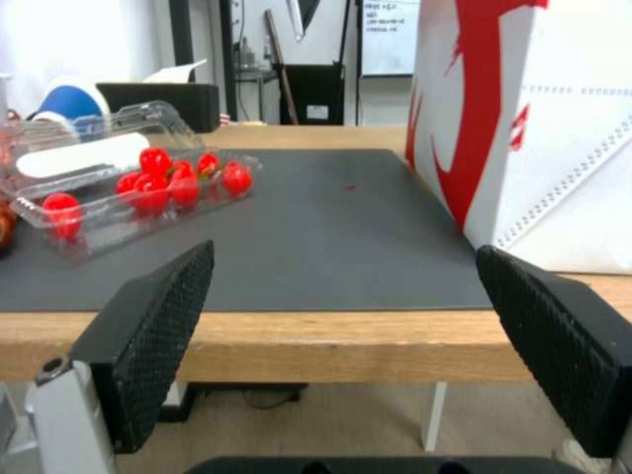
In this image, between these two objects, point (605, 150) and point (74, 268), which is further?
point (74, 268)

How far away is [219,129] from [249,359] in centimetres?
64.5

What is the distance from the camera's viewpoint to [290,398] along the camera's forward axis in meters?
1.173

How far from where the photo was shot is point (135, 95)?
659 millimetres

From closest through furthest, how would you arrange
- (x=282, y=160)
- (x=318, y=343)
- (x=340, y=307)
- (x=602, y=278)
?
1. (x=318, y=343)
2. (x=340, y=307)
3. (x=602, y=278)
4. (x=282, y=160)

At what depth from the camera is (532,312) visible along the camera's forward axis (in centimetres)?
8.8

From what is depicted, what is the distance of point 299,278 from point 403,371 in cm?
8.3

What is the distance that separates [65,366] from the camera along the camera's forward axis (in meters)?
0.064

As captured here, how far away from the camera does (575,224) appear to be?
21.5 centimetres

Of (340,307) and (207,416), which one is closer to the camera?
(340,307)

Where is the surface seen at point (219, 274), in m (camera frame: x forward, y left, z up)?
(0.229, 0.069, -0.020)

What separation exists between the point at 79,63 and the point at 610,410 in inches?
36.37

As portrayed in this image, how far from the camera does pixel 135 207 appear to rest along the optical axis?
0.261 m

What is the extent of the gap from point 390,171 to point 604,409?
391 mm

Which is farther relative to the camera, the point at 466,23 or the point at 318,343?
the point at 466,23

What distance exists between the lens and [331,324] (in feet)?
0.607

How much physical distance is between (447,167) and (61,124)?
1.373 feet

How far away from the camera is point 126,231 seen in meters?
0.263

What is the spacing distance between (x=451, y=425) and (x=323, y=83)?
86.77 inches

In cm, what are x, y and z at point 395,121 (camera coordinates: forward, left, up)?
(268.0, -67.2, 73.0)

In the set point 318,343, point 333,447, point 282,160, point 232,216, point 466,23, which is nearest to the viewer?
point 318,343

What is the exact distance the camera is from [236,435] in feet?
3.457

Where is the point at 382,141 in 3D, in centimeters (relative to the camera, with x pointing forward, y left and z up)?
(62.7, -13.1, 14.2)
